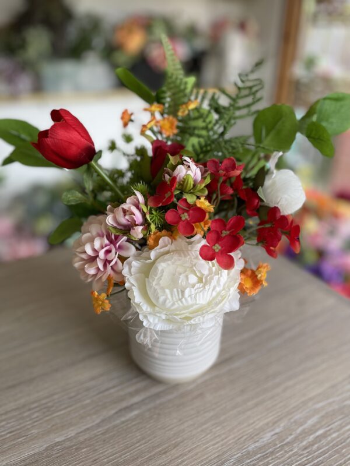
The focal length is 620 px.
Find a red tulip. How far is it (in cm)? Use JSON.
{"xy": [66, 141], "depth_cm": 59.2}
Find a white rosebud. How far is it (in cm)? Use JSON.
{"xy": [283, 191], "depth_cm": 63.0}
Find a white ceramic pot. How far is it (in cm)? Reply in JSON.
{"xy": [178, 353], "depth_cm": 65.5}
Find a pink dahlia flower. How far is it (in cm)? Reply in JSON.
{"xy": [100, 252], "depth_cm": 59.9}
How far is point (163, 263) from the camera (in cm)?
59.4
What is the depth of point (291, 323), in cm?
83.7
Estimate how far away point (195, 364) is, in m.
0.704
